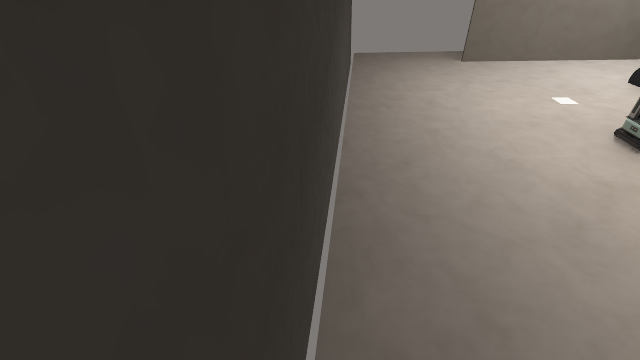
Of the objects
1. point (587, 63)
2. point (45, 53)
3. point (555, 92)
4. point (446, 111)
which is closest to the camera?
point (45, 53)

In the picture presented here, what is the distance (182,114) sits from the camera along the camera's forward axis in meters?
0.40

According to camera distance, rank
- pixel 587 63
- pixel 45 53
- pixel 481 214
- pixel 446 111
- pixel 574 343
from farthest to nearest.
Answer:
pixel 587 63
pixel 446 111
pixel 481 214
pixel 574 343
pixel 45 53

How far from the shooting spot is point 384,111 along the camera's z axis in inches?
179.06

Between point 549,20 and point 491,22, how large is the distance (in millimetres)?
1176

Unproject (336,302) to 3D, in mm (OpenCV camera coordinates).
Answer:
(109, 806, 1896)

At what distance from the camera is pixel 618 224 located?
2.37 metres

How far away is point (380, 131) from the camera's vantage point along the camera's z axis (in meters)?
3.97

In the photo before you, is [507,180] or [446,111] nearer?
[507,180]

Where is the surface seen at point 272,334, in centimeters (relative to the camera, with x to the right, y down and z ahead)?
(-14.9, 48.4, 90.3)

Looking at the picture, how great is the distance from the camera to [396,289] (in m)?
1.96

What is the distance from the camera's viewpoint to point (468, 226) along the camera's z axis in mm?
2415

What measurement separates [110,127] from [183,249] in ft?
0.65

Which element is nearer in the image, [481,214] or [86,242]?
[86,242]

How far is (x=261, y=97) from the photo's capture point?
718mm

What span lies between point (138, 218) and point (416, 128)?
405.6cm

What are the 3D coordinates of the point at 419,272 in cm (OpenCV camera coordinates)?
(71.2, 66.2, 206.1)

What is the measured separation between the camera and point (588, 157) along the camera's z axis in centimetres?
321.4

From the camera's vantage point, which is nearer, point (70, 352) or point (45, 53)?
point (45, 53)

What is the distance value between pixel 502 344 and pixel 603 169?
2586 millimetres

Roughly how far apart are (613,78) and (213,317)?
308.76 inches

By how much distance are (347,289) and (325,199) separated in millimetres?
719

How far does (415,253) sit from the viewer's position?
2.20 m
